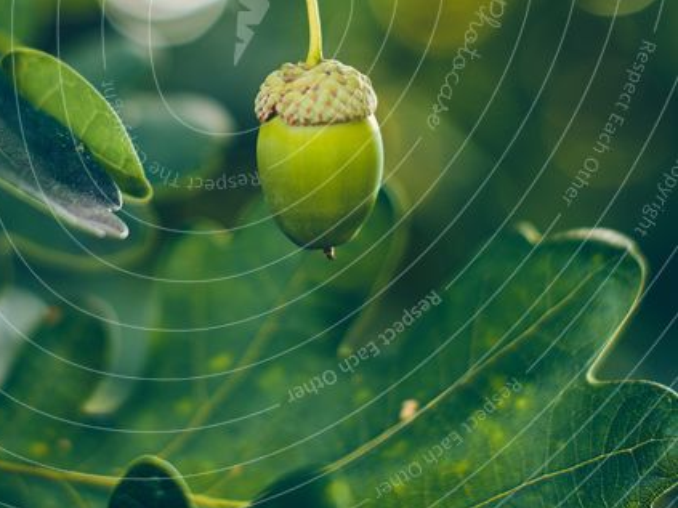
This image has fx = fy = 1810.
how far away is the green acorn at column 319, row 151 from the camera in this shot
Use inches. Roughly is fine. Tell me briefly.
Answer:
That's 9 inches.
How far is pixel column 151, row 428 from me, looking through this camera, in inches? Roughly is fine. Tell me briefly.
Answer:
Looks like 11 inches.
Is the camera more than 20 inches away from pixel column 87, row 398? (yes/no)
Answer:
No.
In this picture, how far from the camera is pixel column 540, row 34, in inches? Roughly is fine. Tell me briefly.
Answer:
13 inches.
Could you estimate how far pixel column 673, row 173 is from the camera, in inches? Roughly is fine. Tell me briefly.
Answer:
Pixel column 673, row 173 sits about 12 inches away.
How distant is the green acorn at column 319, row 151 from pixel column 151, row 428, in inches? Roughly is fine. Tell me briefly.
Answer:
I'd say 3 inches.
